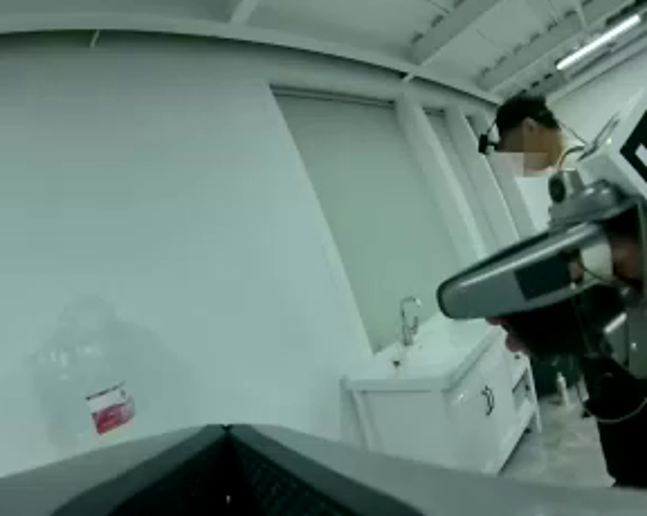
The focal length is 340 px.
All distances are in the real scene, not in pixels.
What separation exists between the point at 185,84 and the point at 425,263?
1.93 metres

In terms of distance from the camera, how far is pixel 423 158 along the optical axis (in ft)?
9.18

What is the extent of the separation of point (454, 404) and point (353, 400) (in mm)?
487

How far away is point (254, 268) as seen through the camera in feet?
4.79

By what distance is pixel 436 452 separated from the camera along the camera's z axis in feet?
4.52

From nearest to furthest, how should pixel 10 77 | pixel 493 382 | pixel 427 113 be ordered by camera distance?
1. pixel 10 77
2. pixel 493 382
3. pixel 427 113

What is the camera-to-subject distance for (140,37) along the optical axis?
133.3cm

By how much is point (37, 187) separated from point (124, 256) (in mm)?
438

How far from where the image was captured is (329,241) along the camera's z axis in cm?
179.2

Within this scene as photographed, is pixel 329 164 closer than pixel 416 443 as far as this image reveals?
No

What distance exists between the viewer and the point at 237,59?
1.69 meters

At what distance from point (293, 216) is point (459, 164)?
2.38 meters

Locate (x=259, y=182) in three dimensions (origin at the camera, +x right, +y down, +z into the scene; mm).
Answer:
(-295, -362, 1584)

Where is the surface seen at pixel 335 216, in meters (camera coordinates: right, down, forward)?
(0.074, -0.236, 1.977)

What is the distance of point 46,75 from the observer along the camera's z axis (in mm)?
999

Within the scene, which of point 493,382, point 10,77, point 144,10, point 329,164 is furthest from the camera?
point 329,164

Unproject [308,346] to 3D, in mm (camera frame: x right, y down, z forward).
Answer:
(-57, 406, 1554)

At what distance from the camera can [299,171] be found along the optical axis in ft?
5.83

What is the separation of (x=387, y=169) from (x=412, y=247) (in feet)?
1.91

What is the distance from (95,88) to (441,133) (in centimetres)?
304.0

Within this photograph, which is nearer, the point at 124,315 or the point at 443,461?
the point at 124,315

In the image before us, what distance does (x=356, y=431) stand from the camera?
1637 mm
